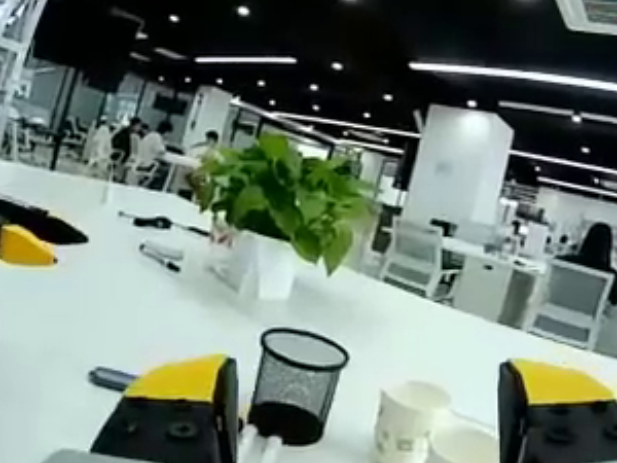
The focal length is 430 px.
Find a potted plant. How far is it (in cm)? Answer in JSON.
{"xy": [286, 202], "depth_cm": 79.0}
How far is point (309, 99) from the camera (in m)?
5.139
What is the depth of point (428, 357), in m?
0.735
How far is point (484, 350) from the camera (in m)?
0.831
